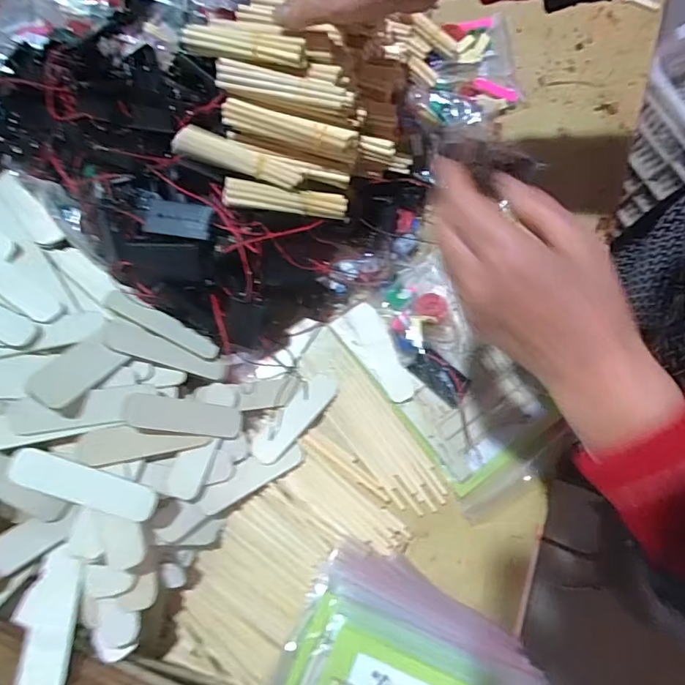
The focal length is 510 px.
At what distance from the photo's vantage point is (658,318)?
0.425 meters

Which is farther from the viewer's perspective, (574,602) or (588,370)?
(574,602)

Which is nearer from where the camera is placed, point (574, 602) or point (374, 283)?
point (374, 283)

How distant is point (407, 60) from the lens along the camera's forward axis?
528 millimetres

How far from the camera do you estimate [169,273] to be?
0.427m

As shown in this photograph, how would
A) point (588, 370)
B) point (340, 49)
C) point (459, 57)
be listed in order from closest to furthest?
point (588, 370) → point (340, 49) → point (459, 57)

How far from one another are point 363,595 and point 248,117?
0.386m

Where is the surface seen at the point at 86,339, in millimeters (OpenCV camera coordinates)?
(-213, -2, 423)

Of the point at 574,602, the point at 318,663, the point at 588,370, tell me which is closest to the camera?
the point at 588,370

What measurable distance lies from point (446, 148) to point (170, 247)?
0.305 meters

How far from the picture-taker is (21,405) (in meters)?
0.382

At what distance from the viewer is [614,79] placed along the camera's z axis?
576 mm

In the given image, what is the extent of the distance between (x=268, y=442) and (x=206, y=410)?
6.6cm

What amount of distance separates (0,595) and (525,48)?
0.727 meters

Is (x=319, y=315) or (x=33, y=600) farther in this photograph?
(x=319, y=315)

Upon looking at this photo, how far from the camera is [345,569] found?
404 mm

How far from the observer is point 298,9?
0.378m

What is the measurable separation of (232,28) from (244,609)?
1.603 feet

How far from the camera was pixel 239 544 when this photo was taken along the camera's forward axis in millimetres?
453

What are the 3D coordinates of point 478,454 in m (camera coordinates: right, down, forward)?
(0.132, 0.108, 0.494)

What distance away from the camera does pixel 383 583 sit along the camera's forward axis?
40.7cm

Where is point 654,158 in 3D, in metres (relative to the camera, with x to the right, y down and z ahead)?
(0.468, -0.276, 0.763)

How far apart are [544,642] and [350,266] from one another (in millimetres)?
1056
